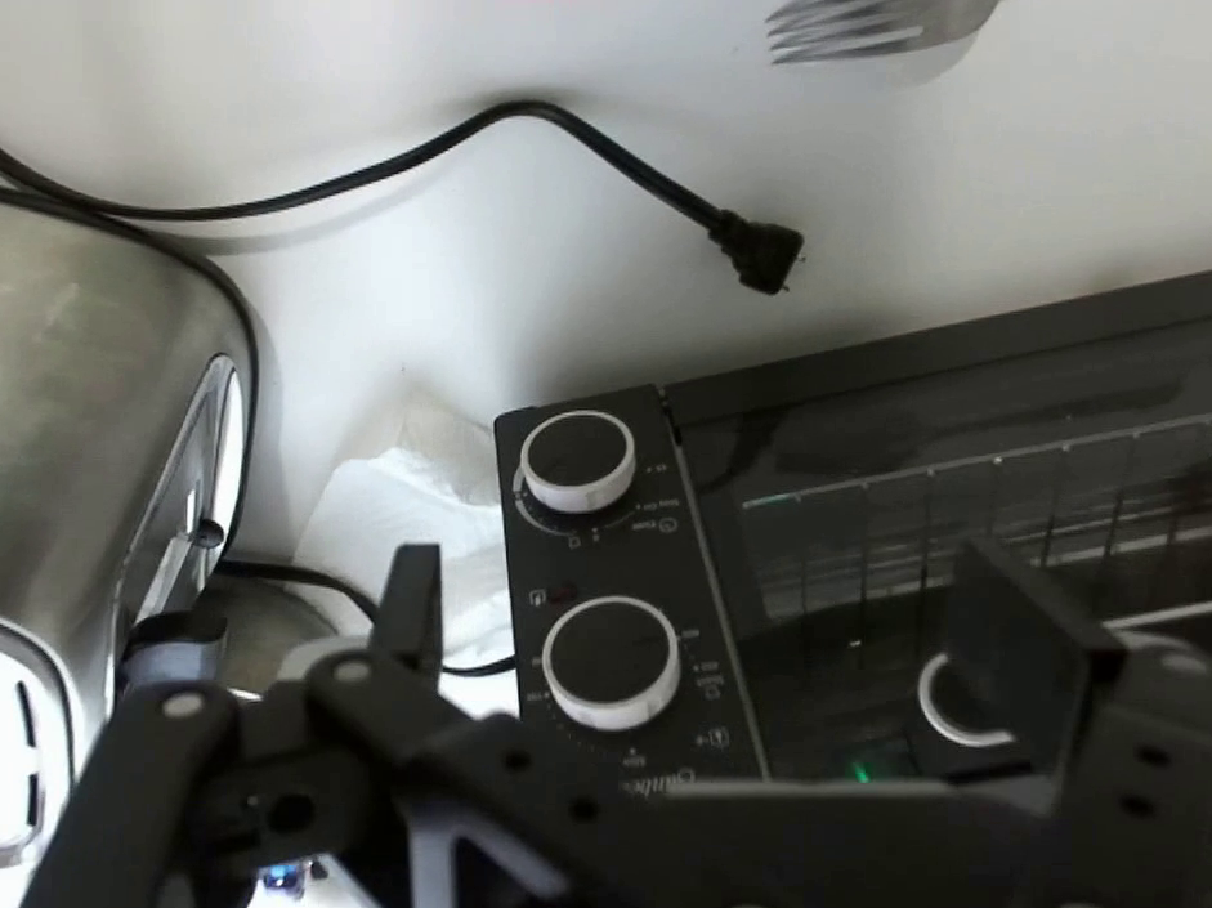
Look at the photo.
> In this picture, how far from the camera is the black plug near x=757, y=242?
~35.0 cm
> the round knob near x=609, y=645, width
~4.2 cm
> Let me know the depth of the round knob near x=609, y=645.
~29.9 cm
